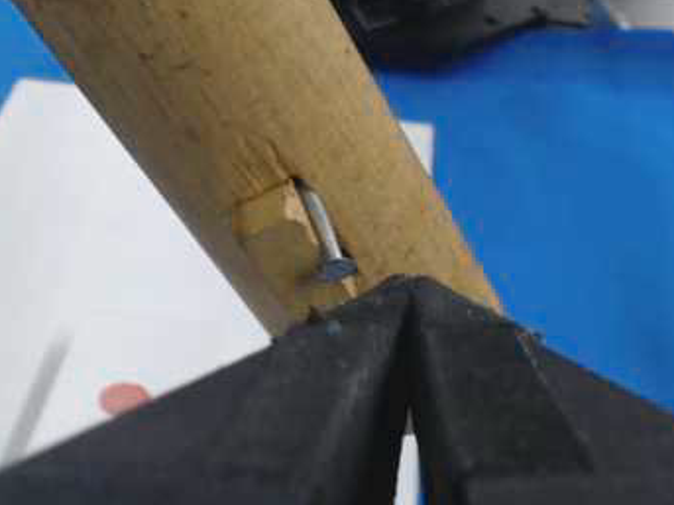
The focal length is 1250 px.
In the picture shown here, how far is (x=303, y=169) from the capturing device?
0.191 m

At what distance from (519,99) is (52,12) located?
57.2 centimetres

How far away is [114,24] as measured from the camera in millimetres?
172

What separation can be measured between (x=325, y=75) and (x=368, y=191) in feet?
0.068

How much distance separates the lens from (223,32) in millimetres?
175

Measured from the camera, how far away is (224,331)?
53.4 cm

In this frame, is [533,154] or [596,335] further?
[533,154]

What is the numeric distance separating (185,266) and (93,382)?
430 mm

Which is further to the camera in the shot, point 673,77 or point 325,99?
point 673,77

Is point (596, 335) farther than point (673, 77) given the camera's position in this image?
No

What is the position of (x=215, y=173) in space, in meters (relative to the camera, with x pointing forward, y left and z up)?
(0.189, 0.018, 0.012)

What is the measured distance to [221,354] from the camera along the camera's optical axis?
504 millimetres

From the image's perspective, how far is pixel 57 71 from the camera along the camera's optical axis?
2.313 feet

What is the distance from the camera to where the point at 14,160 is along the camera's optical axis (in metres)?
0.628

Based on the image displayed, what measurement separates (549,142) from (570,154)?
0.58 inches

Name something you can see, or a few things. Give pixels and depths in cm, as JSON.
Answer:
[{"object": "small bent nail", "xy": [327, 244], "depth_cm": 19.2}]

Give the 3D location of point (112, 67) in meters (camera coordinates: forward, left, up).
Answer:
(0.178, 0.031, 0.026)

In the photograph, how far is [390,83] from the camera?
728mm
